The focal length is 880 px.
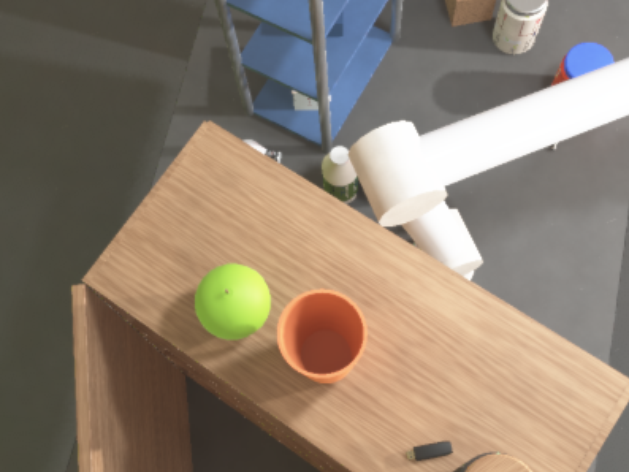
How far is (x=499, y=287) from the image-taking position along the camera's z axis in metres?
1.470

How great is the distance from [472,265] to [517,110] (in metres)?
0.393

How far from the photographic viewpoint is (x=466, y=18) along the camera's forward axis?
160.9 centimetres

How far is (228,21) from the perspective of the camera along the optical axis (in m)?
1.296

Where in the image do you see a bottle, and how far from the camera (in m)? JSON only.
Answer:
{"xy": [339, 175], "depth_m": 1.422}

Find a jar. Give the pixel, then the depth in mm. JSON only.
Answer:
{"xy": [520, 15], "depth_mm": 1486}

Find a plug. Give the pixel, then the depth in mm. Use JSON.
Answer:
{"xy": [430, 450], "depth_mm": 829}

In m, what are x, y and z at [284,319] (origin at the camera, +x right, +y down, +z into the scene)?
(-0.027, 0.074, 0.779)

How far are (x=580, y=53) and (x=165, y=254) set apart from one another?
2.837 feet

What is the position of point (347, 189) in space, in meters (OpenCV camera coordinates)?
(0.054, -0.077, 1.466)

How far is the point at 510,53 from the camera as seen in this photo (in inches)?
62.80

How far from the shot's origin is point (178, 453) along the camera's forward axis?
1.292 m

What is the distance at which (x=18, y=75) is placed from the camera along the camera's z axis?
8.943 feet

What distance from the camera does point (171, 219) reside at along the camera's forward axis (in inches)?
36.26

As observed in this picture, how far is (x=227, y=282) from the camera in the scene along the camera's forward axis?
2.712ft
